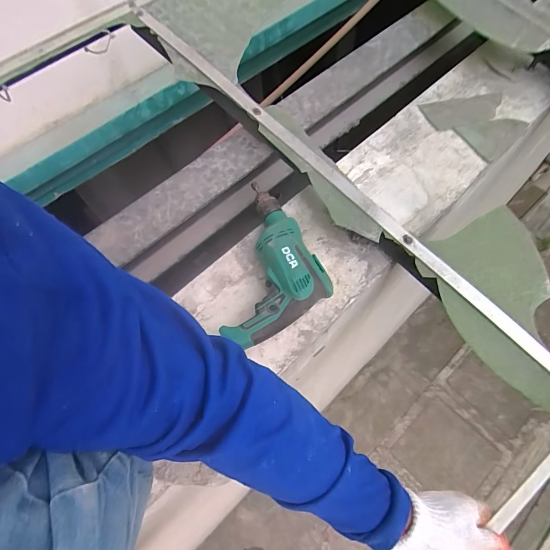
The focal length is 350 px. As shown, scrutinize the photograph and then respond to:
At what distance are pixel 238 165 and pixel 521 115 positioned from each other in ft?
2.011

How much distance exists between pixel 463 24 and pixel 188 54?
0.687m

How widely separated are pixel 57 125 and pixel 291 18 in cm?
107.8

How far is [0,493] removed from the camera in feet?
0.528

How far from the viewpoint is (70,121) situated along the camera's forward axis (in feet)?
4.376

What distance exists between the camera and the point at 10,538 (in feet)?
0.492

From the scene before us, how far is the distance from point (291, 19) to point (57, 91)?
102.3 cm

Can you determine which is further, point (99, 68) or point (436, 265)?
point (99, 68)

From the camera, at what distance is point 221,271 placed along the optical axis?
2.084 feet

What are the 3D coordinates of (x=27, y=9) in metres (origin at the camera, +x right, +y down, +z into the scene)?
(-0.853, -0.914, 1.202)

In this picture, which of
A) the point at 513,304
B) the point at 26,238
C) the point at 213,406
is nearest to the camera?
the point at 26,238

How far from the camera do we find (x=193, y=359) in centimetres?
25.5

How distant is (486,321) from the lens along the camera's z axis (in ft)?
1.748

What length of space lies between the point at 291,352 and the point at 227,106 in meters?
0.517

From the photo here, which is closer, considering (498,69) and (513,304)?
(513,304)

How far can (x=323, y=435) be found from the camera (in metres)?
0.318

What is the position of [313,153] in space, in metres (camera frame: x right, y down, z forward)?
(0.069, -0.220, 0.630)

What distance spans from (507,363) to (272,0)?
88.2 cm

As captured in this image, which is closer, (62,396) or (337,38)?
(62,396)

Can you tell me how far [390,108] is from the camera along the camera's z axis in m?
0.886

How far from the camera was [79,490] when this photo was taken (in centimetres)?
17.5

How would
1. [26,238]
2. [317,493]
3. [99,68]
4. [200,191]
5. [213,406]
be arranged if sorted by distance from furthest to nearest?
[99,68] → [200,191] → [317,493] → [213,406] → [26,238]

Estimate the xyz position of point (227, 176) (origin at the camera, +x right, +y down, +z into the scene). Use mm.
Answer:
(-92, -191, 675)
